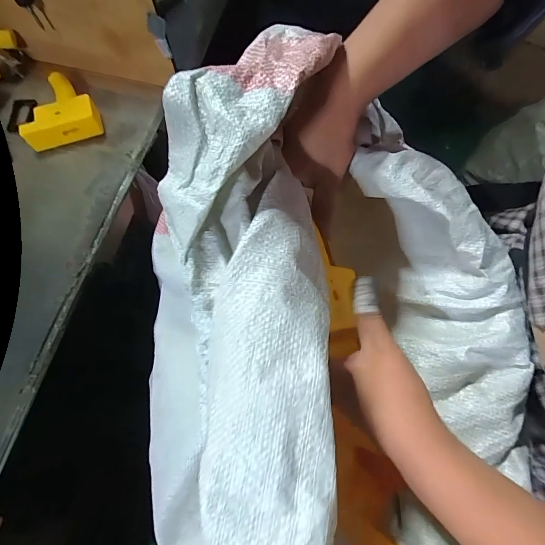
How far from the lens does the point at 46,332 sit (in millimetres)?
476

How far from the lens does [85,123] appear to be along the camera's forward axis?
581mm

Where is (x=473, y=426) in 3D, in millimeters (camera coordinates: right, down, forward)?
(160, 122, 249)

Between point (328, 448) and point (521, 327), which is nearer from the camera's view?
point (328, 448)

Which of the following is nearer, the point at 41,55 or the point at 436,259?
the point at 436,259

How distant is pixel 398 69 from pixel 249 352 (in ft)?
0.851

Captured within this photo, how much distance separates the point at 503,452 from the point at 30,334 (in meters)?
0.599

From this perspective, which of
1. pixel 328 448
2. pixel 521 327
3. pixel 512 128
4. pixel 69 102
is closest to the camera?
pixel 328 448

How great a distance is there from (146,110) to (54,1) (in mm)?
222

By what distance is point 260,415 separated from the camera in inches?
6.22

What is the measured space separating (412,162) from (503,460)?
0.253 m

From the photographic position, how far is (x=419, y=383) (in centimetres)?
21.7

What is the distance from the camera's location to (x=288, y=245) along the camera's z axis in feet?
0.609

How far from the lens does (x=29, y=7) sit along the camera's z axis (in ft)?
1.826

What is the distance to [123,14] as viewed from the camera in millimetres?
544

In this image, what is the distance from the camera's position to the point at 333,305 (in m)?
0.270

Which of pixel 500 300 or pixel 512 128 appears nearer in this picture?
pixel 500 300

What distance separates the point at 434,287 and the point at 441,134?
1.433 m

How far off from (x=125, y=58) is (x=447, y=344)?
752 mm

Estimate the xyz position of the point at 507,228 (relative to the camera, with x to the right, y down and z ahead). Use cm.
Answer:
(25.0, -4.7, 33.2)

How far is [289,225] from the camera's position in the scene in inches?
7.70

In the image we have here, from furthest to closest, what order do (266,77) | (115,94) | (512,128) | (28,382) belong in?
(512,128) → (115,94) → (28,382) → (266,77)

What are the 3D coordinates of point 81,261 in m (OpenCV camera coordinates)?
(-0.314, -0.018, 0.514)
